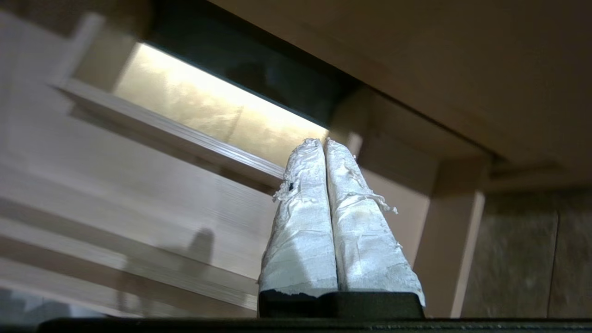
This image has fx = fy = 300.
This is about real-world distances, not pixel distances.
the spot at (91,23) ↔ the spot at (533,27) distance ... 500 mm.
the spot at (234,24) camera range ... 556 mm.
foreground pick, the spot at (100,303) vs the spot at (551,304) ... The spot at (100,303).
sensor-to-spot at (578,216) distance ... 474 mm.
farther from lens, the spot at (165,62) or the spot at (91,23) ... The spot at (165,62).
